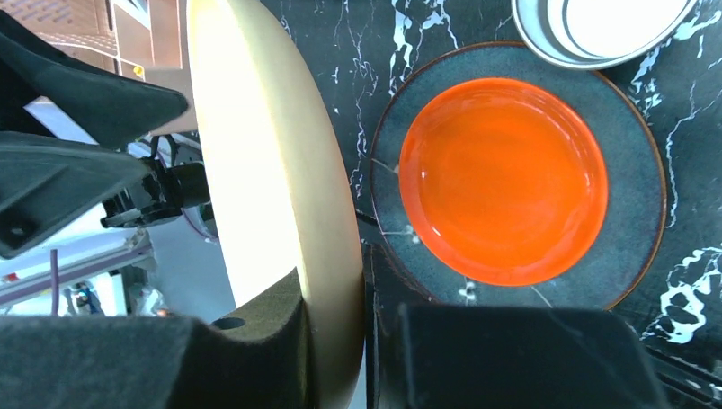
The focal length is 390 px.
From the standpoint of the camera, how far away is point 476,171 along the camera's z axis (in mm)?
287

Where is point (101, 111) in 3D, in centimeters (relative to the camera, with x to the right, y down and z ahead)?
(-17.2, -6.1, 25.9)

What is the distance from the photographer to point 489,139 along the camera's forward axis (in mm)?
274

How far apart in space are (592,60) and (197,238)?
641 millimetres

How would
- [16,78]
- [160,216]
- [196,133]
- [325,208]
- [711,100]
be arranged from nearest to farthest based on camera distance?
[325,208] → [711,100] → [16,78] → [160,216] → [196,133]

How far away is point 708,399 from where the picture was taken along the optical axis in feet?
0.83

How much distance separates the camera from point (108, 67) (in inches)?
27.28

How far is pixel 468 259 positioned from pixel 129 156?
23.7cm

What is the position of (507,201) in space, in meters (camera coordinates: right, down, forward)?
(0.105, -0.002, 0.277)

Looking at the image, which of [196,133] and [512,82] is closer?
[512,82]

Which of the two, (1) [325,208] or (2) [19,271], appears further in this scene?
(2) [19,271]

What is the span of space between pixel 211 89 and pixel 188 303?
679 millimetres

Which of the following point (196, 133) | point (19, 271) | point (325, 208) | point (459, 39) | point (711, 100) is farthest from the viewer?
point (19, 271)

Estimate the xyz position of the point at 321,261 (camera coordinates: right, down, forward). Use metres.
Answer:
(-0.009, 0.013, 0.092)

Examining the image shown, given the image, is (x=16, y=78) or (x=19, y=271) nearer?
(x=16, y=78)

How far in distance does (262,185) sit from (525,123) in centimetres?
17.2

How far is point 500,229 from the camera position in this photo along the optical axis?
11.25 inches

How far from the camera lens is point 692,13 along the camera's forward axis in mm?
213

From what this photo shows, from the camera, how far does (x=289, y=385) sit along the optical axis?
0.206 feet

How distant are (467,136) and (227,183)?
170mm

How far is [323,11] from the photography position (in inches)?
14.75

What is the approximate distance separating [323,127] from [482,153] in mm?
203

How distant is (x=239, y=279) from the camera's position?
0.25m
